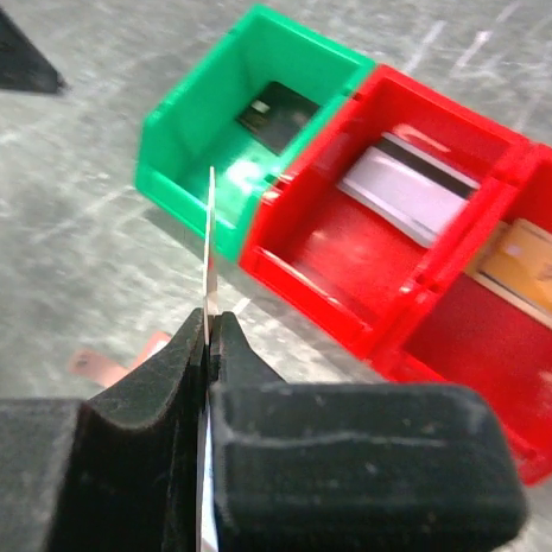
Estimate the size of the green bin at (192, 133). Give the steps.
True size ≈ 18.3 cm
Opposite edges: (173, 214), (305, 28)
Size in pixels = √((305 - 173)² + (214 - 28)²) = 228 px
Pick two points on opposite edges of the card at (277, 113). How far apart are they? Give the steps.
True size ≈ 5.7 cm
Opposite edges: (257, 137), (296, 93)
Size in pixels = √((296 - 257)² + (137 - 93)²) = 59 px
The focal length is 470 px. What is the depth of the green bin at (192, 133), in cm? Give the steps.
Distance = focal length × true size / size in pixels = 470 × 18.3 / 228 = 37.7 cm
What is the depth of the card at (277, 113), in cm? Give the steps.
Distance = focal length × true size / size in pixels = 470 × 5.7 / 59 = 45.4 cm
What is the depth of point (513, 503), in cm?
2.9
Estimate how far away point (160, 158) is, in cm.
40.1
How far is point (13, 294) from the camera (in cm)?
43.1
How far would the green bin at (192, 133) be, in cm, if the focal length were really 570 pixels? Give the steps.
Distance = focal length × true size / size in pixels = 570 × 18.3 / 228 = 45.8 cm
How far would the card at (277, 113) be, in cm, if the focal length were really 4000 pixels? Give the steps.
Distance = focal length × true size / size in pixels = 4000 × 5.7 / 59 = 386.4 cm
